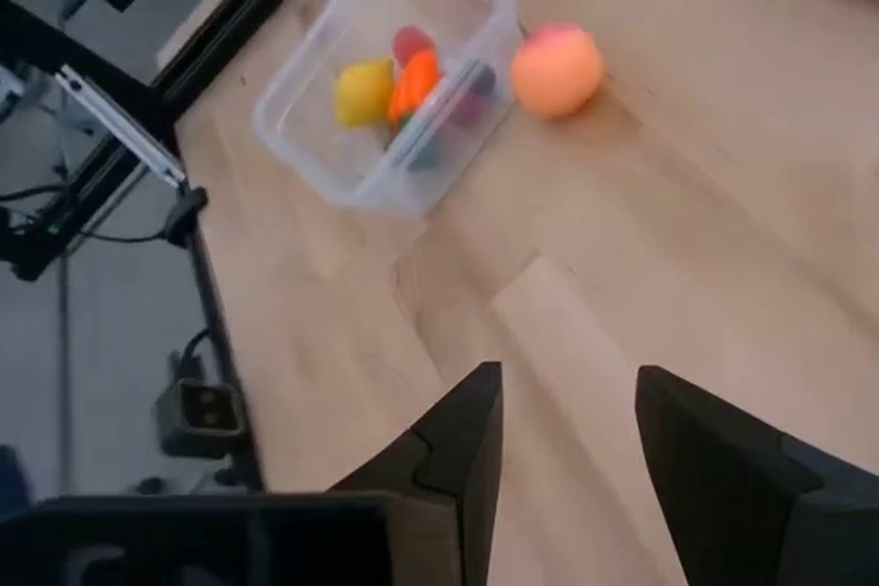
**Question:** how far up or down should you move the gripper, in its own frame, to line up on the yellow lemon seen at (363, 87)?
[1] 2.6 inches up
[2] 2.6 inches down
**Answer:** 1

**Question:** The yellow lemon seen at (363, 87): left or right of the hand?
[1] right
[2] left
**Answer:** 2

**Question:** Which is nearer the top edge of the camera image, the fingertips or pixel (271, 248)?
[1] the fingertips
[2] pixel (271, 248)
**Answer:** 2

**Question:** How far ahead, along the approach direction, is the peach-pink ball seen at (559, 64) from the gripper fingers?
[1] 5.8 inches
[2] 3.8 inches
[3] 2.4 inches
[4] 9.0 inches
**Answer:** 4

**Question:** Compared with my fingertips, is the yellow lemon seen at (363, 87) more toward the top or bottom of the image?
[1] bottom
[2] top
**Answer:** 2

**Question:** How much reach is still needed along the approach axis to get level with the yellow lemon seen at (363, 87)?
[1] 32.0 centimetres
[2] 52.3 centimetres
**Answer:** 1

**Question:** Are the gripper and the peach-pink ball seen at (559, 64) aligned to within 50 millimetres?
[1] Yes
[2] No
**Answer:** 2

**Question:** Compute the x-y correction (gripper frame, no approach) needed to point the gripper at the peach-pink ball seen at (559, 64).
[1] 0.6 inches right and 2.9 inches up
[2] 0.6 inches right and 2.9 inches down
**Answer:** 1

